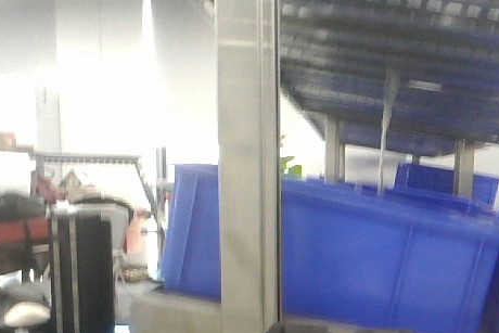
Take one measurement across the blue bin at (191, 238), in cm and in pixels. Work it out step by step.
Real span ≈ 16.6 cm
Opposite edges: (191, 165), (191, 294)
Apparent span = 294 - 165 = 129 px
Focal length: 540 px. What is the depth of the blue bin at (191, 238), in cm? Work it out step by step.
Depth = focal length × real span / apparent span = 540 × 16.6 / 129 = 69.5 cm
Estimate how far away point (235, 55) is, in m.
0.56
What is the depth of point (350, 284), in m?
0.72
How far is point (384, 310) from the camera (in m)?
0.72
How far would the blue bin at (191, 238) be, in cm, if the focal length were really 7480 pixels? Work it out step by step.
Depth = focal length × real span / apparent span = 7480 × 16.6 / 129 = 962.5 cm
